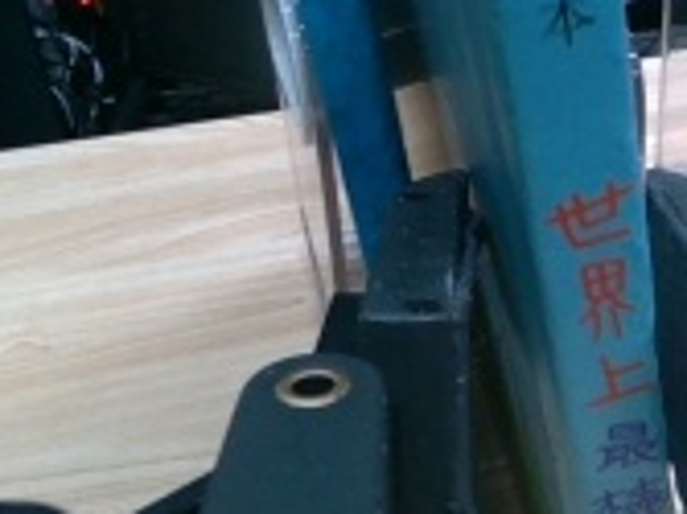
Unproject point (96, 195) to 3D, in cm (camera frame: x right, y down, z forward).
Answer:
(-11.3, -3.0, 43.5)

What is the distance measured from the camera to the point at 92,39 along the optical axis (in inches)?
72.05

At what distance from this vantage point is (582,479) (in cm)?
7.8

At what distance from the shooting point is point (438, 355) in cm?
7.3

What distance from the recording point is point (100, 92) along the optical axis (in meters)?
1.779

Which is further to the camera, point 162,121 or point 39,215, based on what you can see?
point 162,121

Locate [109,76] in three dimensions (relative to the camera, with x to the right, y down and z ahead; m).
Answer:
(-0.460, -0.364, 1.836)

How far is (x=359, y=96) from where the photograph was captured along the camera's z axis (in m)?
0.100

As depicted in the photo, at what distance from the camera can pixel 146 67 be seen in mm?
2004

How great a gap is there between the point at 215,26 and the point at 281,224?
1559 mm

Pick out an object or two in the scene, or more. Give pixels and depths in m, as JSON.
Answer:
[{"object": "picture book", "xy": [565, 117], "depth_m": 0.061}]

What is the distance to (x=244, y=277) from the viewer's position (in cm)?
36.2

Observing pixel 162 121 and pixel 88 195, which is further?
pixel 162 121

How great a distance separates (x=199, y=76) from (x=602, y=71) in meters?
1.976

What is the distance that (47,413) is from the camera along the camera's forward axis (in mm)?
311

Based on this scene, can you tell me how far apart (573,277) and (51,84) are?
148.2cm

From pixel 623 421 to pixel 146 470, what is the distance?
0.229 meters

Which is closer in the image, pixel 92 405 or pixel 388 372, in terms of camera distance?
pixel 388 372
